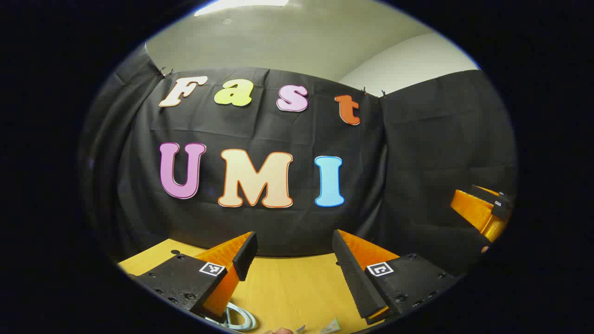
What depth does the camera see pixel (330, 63) at? Measure in cm. Answer in JSON.
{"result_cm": 155.8}
i need the depth for pixel (313, 63)
Measure in cm. Answer in JSON.
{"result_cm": 159.0}
Give a pixel on a black cloth wall, and its distance along the optical axis in cm. Answer in JSON.
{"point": [278, 139], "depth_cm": 66.4}
